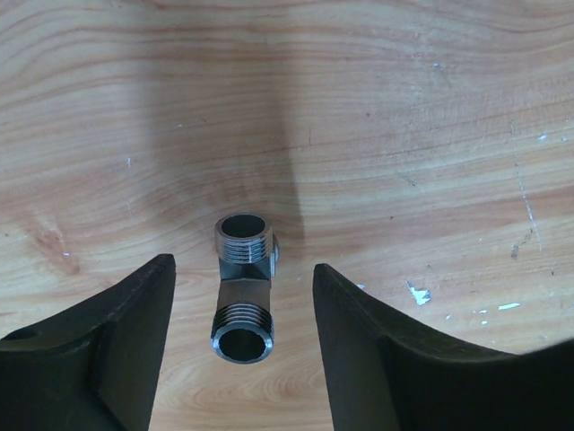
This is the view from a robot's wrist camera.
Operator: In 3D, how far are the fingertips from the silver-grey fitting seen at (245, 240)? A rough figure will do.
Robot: 2 centimeters
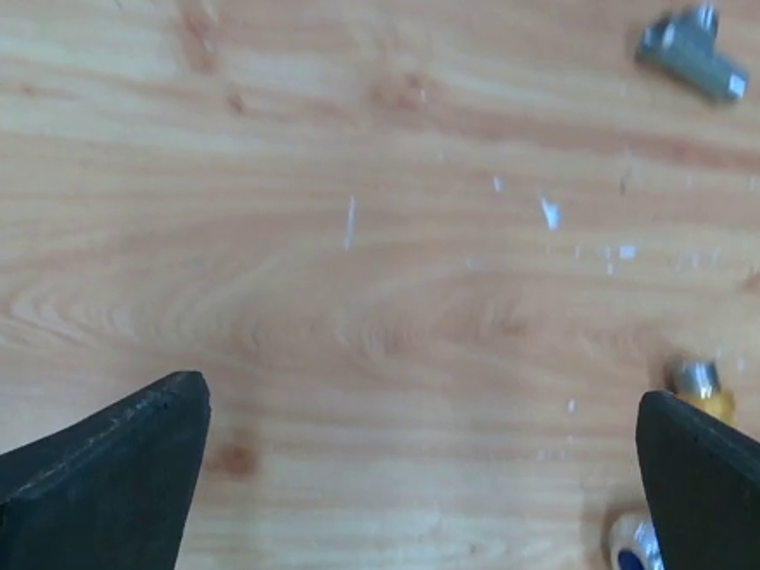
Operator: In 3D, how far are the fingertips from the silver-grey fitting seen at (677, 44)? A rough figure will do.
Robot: 28 centimeters
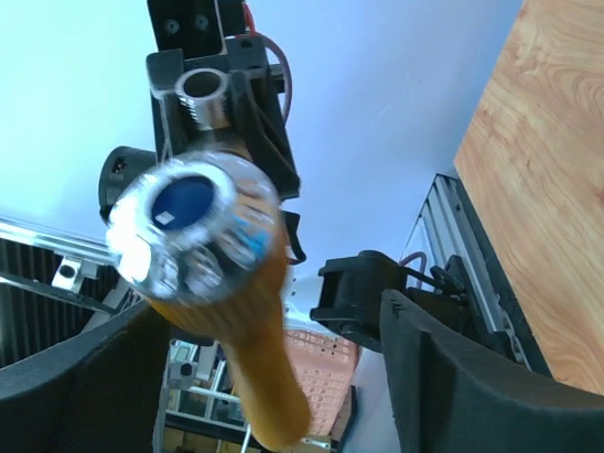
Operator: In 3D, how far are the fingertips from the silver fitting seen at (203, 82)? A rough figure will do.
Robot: 9 centimeters
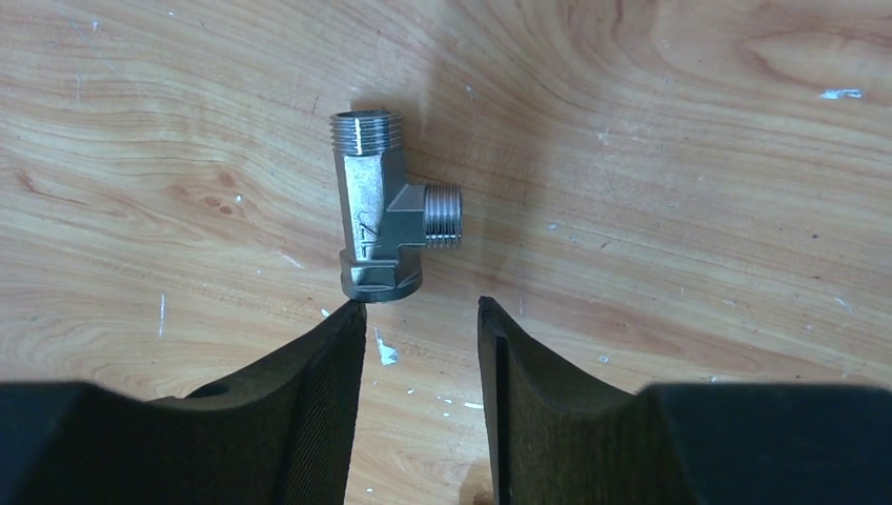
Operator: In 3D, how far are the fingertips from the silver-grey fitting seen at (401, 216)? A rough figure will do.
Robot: 4 centimeters
